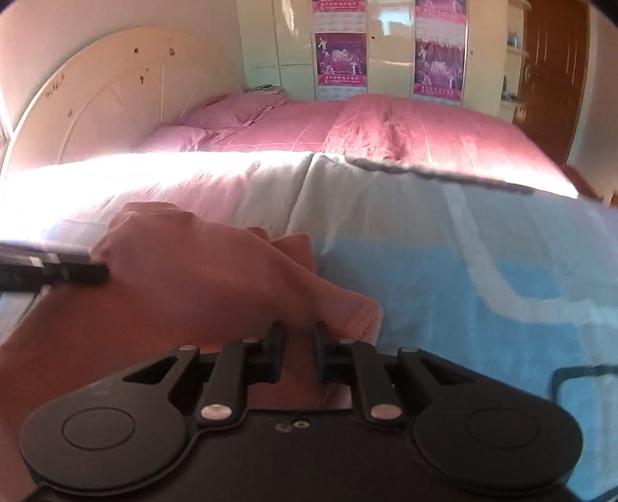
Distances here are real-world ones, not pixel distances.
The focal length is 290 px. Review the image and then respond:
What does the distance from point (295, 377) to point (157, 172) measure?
0.366m

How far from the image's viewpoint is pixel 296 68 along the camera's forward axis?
190.5cm

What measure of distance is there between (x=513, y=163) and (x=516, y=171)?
2.70 inches

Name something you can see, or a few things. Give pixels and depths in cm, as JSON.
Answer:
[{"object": "pale green wardrobe doors", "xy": [388, 46], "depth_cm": 163.3}, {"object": "purple posters", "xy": [341, 58], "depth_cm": 177.9}]

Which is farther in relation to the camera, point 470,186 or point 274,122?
point 274,122

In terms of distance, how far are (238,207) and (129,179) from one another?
0.226m

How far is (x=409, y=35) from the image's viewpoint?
1521 mm

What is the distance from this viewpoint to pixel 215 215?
27.2 cm

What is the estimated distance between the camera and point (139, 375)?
2.80 inches

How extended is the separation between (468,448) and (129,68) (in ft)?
5.133

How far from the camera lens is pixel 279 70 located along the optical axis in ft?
6.356

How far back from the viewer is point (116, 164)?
1.357 feet

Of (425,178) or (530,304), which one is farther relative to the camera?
(425,178)

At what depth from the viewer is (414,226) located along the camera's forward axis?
0.239 meters

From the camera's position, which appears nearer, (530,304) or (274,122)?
(530,304)

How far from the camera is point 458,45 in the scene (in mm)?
1462

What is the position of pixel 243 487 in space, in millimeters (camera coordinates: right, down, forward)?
(-11, 39, 40)

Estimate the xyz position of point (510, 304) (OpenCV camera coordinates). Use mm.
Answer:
(151, 28, 174)
